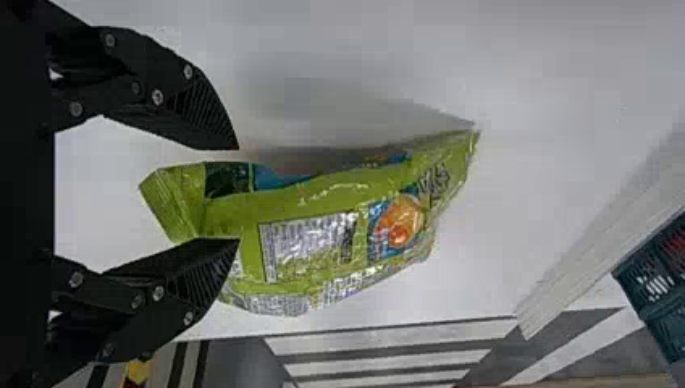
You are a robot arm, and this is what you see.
The distance between the lens and the surface at [582, 177] is 330 millimetres.
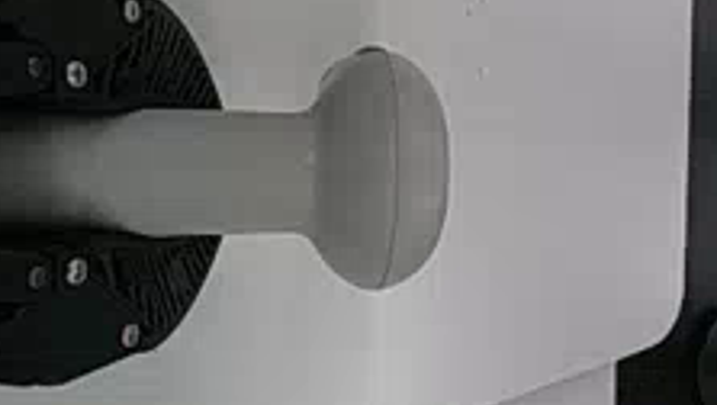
The distance between the lens and the surface at [538, 335] is 400 millimetres.
